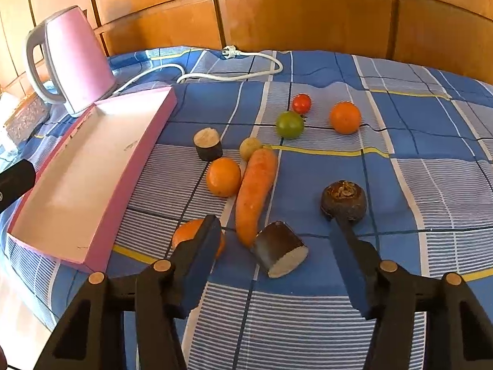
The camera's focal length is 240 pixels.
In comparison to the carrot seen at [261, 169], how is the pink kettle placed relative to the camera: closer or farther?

farther

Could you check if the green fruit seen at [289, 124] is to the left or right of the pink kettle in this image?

right

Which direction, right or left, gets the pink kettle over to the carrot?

right

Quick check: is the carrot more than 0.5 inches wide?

Yes.

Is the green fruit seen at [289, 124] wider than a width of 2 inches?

No.

